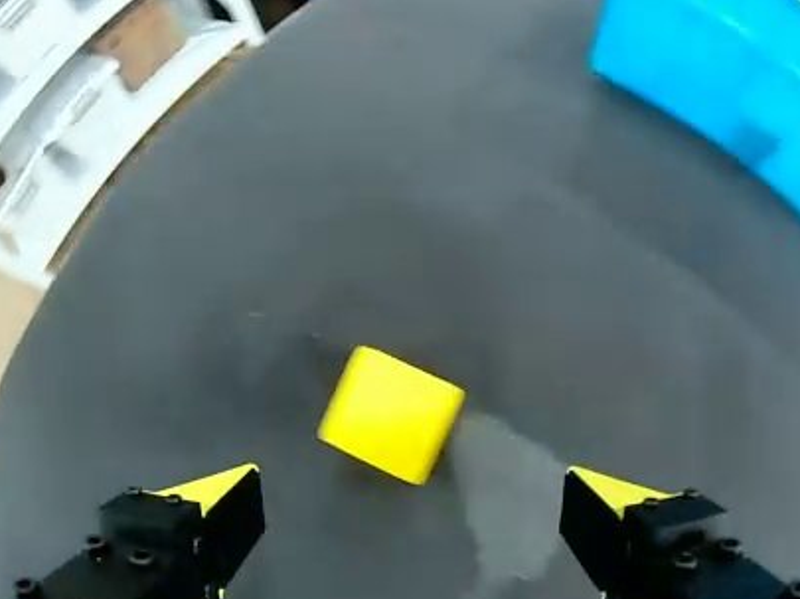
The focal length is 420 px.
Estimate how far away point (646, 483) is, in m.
0.129
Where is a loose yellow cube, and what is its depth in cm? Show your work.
Location: (392, 412)
Edge pixels: (335, 391), (446, 440)
Apparent span = sqrt((446 - 335)**2 + (440 - 391)**2) = 121 px
Actual span ~ 3.4 cm
Distance = focal length * actual span / apparent span = 420 * 3.4 / 121 = 11.8 cm
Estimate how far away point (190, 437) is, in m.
0.146
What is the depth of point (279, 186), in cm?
17.5
